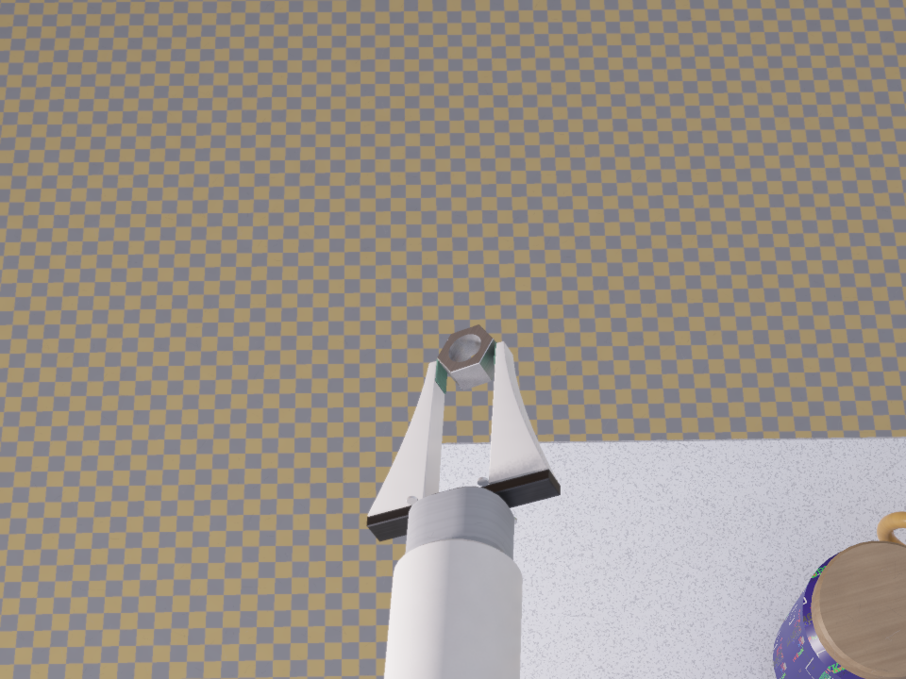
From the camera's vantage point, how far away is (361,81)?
2123 mm

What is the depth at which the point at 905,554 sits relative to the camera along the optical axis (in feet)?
3.201

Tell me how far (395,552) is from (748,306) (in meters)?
0.492

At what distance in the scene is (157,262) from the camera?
6.600 ft

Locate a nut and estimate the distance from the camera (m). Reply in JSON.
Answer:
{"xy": [464, 349], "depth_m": 0.841}

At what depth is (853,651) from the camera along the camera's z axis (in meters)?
0.952

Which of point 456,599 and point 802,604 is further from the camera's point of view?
point 802,604

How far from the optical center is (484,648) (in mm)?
695

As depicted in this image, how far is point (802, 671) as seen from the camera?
3.300ft

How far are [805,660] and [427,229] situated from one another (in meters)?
1.111

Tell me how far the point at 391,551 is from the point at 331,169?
47.5cm

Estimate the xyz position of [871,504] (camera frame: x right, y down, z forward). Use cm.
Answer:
(26.4, 10.4, 111.5)

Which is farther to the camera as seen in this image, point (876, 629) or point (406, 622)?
point (876, 629)

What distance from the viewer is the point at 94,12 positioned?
2.161m

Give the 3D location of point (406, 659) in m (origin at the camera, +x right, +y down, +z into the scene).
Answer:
(-0.018, 0.126, 0.695)

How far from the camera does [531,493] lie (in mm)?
760

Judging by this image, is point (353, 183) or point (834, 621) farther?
point (353, 183)

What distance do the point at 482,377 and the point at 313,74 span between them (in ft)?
4.449
